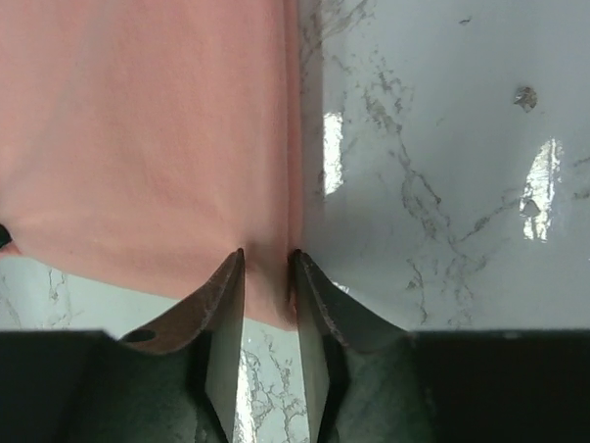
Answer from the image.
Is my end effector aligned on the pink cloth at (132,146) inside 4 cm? No.
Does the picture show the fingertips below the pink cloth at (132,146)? Yes.
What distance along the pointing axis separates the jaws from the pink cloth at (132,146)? Approximately 5 cm.
